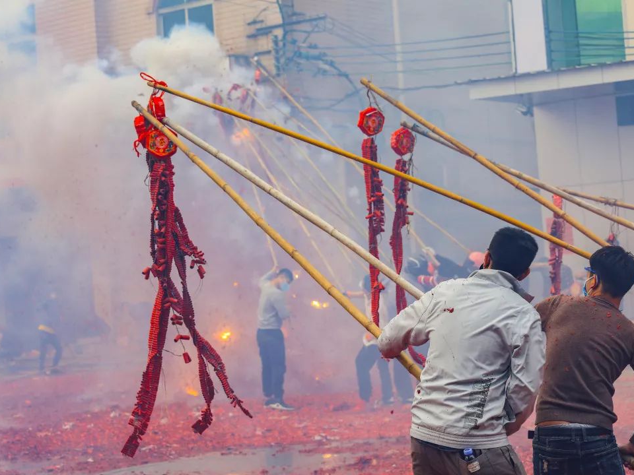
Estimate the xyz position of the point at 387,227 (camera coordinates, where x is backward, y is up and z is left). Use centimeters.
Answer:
(-1900, 22, -162)

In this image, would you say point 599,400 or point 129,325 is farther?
point 129,325

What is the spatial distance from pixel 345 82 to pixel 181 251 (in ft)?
49.9

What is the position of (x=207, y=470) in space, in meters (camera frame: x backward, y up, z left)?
(-8.60, -2.44, 1.15)

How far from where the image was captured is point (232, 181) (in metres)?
18.0

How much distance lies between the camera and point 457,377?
3.28m

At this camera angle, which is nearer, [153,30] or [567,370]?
[567,370]

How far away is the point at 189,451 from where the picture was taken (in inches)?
375

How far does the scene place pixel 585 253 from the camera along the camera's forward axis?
16.0 ft

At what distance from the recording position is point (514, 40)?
16468 millimetres

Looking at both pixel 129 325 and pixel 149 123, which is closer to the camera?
pixel 149 123

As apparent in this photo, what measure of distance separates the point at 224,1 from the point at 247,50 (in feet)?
4.89

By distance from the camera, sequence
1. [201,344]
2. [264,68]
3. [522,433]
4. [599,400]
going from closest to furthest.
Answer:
[599,400] < [201,344] < [522,433] < [264,68]

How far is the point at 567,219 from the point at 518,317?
265cm

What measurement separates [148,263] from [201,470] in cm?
1179

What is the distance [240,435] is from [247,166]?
26.1 feet

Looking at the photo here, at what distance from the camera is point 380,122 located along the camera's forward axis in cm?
609

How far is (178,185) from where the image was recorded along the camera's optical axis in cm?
1872

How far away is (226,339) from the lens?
16.0m

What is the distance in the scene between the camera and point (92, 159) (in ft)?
63.3

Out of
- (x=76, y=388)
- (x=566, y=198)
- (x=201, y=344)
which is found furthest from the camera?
(x=76, y=388)

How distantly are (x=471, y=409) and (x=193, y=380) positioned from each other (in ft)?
35.6

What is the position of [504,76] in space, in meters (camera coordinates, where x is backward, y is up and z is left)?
(-15.59, 3.06, -3.54)
